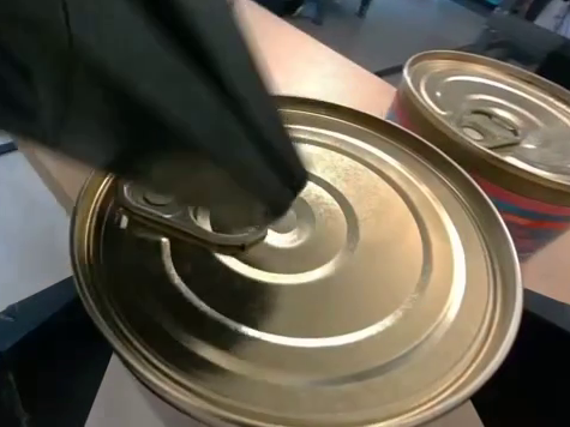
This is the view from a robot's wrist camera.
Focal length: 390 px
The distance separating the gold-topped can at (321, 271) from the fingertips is 3.2 centimetres.
